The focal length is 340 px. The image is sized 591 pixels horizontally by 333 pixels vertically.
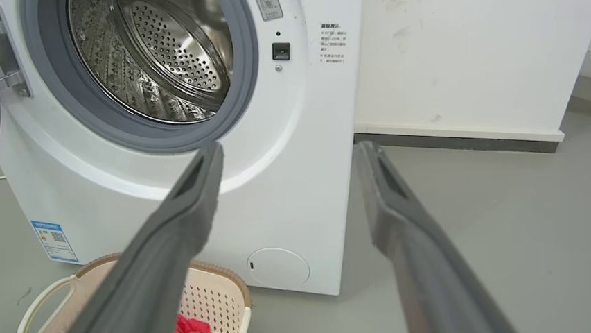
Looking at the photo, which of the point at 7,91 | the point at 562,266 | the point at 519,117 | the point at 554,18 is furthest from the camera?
the point at 519,117

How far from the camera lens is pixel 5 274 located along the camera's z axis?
744mm

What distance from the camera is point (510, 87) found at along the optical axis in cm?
99.1

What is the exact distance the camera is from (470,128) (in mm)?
1076

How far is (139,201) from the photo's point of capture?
1.918ft

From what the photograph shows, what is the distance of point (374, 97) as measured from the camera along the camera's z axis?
41.42 inches

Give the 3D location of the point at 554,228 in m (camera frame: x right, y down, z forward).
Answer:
(0.616, 0.147, 0.842)

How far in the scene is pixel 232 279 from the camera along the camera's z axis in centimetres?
55.6

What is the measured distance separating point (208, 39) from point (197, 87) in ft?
0.412

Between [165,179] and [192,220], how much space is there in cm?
52.2

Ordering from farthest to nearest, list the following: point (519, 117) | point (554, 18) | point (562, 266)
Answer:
point (519, 117) > point (554, 18) > point (562, 266)

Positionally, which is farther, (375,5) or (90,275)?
(375,5)

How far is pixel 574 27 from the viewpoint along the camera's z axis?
0.880m

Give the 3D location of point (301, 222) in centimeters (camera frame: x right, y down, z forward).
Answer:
(0.8, 9.0, 57.0)

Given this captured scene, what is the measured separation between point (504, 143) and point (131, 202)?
1.072m

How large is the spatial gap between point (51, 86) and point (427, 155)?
3.270 ft

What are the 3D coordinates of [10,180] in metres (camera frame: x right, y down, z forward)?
(-0.520, 0.026, 0.599)

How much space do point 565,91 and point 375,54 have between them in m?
0.556

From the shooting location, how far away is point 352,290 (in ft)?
2.349

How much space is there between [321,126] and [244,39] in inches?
5.93

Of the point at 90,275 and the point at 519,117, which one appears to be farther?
the point at 519,117

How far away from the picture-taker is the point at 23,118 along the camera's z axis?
1.739 ft

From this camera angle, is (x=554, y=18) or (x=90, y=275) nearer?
(x=90, y=275)
